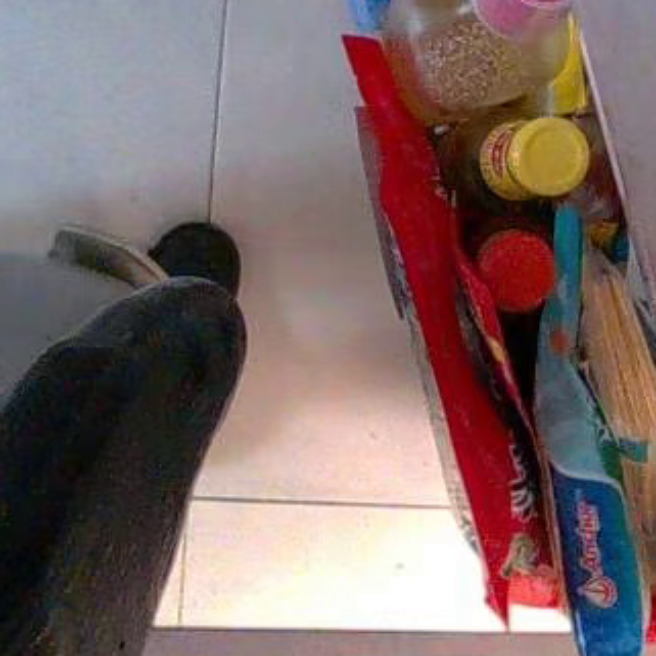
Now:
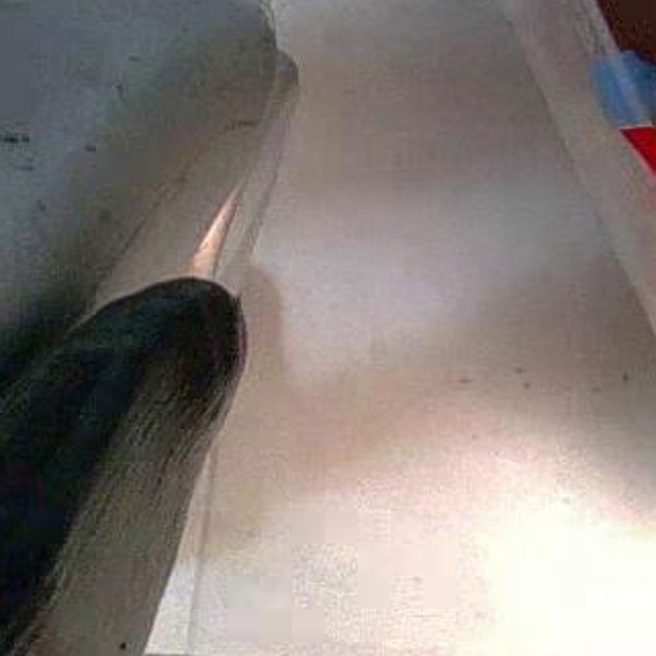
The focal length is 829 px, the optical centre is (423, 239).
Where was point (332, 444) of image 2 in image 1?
[287, 303]
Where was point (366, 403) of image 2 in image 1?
[314, 269]
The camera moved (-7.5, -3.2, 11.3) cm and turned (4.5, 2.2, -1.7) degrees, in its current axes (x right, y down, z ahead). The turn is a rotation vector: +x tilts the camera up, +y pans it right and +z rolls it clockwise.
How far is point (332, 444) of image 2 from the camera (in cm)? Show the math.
In image 1: (287, 303)
Lens distortion: small
Without the rotation = (287, 303) rotated by (-4.5, -2.2, 1.7) degrees = (250, 365)
Disparity in x = 250 − 332 = -82 px
Pixels from centre = 250 − 423 = -173 px
Depth = (focal length × move right − pixels from centre × move ahead) / disparity = (829 × (-7.5) − (-173) × 11.3) / (-82) = (-6217.5 − (-1954.9)) / (-82) = -4262.6 / (-82) = 52.0 cm
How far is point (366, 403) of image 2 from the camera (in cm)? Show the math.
In image 1: (314, 269)
Lens distortion: small
Without the rotation = (314, 269) rotated by (-4.5, -2.2, 1.7) degrees = (279, 331)
Disparity in x = 279 − 366 = -87 px
Pixels from centre = 279 − 423 = -144 px
Depth = (focal length × move right − pixels from centre × move ahead) / disparity = (829 × (-7.5) − (-144) × 11.3) / (-87) = (-6217.5 − (-1627.2)) / (-87) = -4590.3 / (-87) = 52.8 cm
